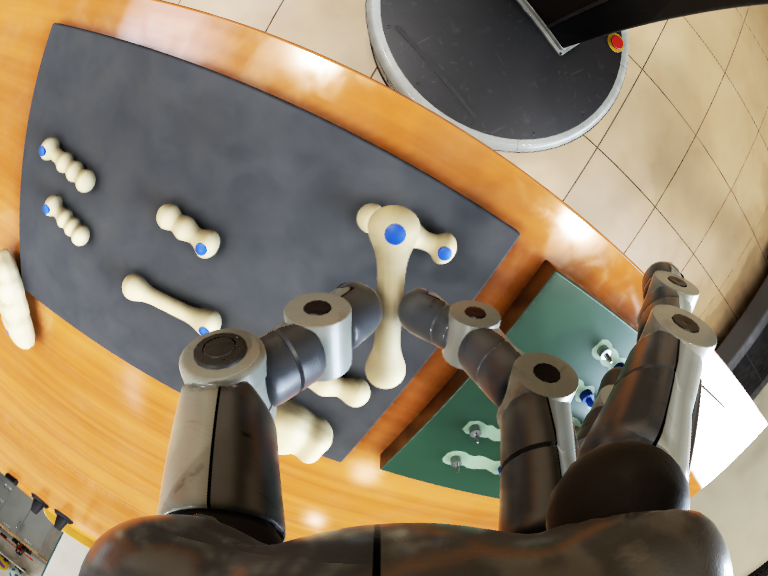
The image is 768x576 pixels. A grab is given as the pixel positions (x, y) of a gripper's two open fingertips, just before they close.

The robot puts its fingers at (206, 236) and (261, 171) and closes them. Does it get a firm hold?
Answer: No

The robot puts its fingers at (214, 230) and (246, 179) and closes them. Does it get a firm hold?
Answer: No

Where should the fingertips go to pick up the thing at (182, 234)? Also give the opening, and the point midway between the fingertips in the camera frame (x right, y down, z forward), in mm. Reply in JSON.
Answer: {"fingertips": [[181, 247], [201, 205]], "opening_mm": 36, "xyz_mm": [-128, -40, 207]}

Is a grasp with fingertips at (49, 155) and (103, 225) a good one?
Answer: No

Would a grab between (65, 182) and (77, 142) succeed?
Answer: Yes

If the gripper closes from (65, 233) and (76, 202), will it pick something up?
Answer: Yes

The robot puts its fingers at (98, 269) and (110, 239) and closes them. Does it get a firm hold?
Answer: No

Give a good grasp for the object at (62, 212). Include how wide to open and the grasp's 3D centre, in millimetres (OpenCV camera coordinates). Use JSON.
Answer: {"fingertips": [[45, 195], [99, 245]], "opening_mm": 79, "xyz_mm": [-254, -55, 201]}

